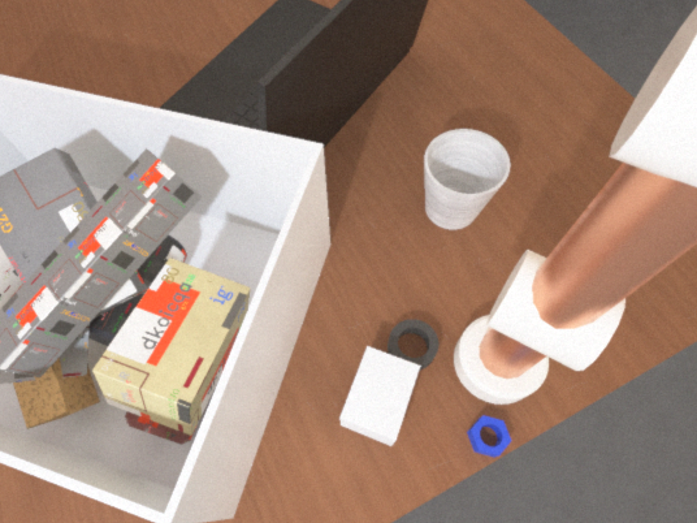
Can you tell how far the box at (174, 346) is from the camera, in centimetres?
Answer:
The box at (174, 346) sits 35.2 cm from the camera.
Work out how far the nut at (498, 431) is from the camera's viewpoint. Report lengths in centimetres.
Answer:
The nut at (498, 431) sits 44.4 cm from the camera.
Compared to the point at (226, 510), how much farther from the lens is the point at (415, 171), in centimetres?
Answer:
How much farther the point at (415, 171) is than the point at (226, 510) from the camera: 20.9 cm.
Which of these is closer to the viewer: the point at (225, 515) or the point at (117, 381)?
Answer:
For the point at (225, 515) versus the point at (117, 381), closer to the camera is the point at (117, 381).
